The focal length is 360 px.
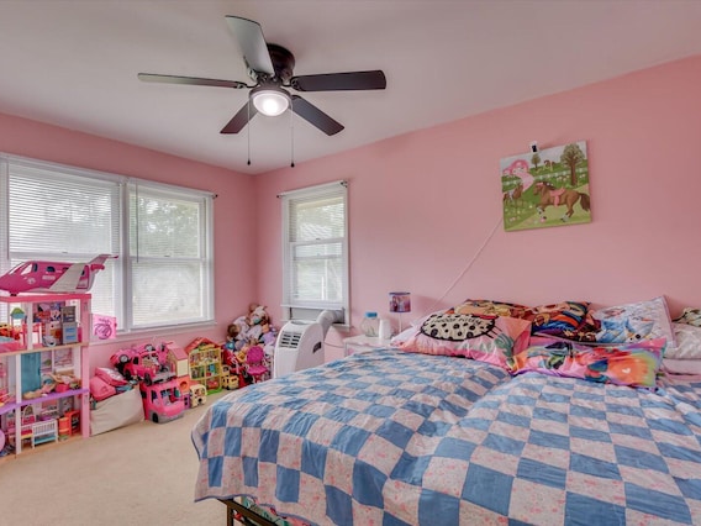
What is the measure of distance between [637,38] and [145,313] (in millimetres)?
4408

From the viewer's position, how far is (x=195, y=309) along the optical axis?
162 inches

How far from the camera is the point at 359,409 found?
139cm

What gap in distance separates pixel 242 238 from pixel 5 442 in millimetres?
2735

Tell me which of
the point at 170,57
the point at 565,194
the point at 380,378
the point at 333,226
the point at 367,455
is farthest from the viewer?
the point at 333,226

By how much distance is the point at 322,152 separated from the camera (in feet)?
12.9

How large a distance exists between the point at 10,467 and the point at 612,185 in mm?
4506

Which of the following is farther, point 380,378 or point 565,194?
point 565,194

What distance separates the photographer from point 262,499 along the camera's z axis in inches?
52.6

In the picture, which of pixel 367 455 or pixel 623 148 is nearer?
pixel 367 455

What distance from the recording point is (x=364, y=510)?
42.2 inches

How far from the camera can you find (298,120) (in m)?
3.08

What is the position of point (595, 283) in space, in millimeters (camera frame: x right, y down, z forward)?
(1717, 142, 2521)

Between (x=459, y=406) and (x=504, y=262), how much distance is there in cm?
173

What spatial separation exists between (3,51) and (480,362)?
3315 millimetres

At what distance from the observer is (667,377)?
179 centimetres

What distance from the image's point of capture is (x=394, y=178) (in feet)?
11.5

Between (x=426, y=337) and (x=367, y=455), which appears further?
(x=426, y=337)

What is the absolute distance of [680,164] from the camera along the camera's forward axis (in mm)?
2260

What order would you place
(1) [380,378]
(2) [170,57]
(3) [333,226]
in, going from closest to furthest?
(1) [380,378] < (2) [170,57] < (3) [333,226]

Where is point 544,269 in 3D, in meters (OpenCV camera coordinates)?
(1.46, 0.05, 2.72)

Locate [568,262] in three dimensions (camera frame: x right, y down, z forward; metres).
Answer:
(1.59, 0.00, 2.62)

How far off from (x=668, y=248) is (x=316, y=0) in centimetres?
255
